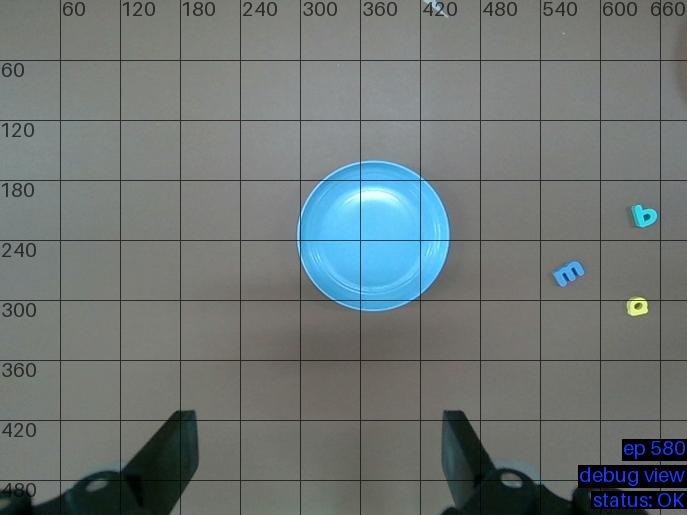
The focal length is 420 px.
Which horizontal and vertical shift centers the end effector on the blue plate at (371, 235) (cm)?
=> right by 4 centimeters, then up by 6 centimeters
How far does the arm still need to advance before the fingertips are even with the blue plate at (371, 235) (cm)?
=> 40 centimeters
